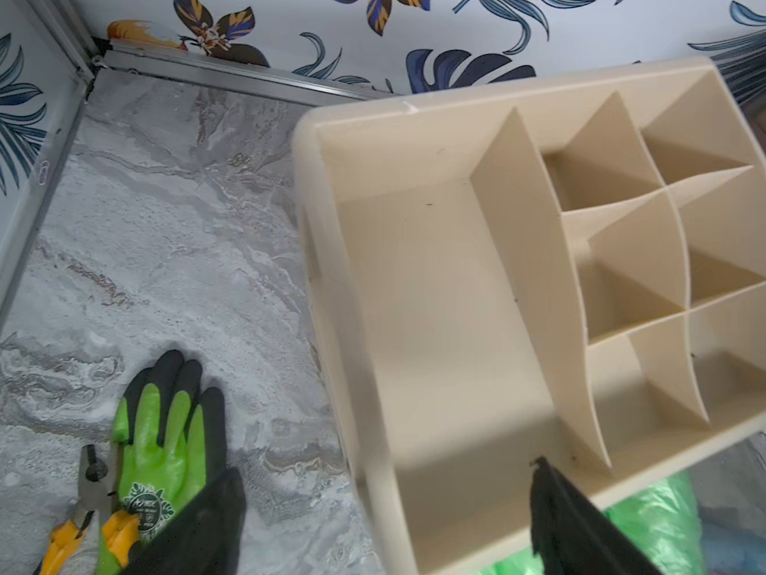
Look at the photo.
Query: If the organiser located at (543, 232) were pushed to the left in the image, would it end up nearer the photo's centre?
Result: Yes.
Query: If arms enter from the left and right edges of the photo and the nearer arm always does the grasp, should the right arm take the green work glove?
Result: No.
